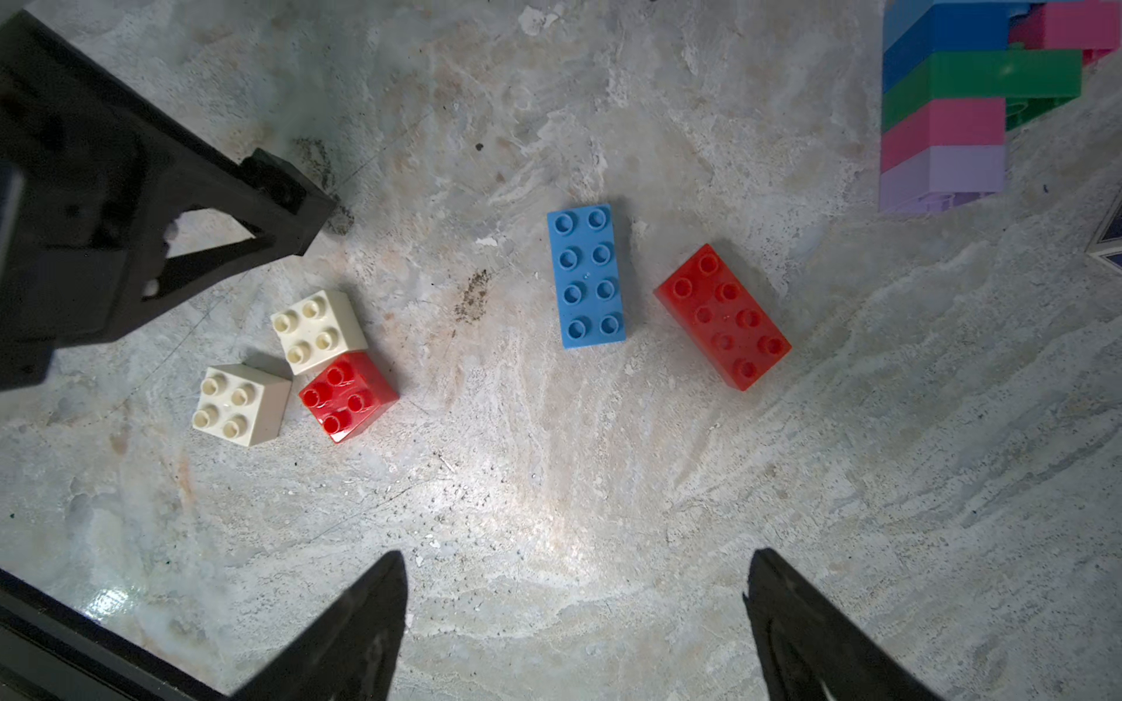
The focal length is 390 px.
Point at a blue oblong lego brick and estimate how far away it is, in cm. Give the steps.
Pixel: (582, 229)
Edge pixels: (554, 280), (618, 272)
Size in the image = √((618 - 554)² + (280 - 272)²) = 64 px
Actual size ≈ 3.1 cm
Distance from the camera = focal length × actual size / size in the image = 390 × 3.1 / 64 = 18.9 cm
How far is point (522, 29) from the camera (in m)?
0.21
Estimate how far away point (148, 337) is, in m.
0.22
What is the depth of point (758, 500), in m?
0.21
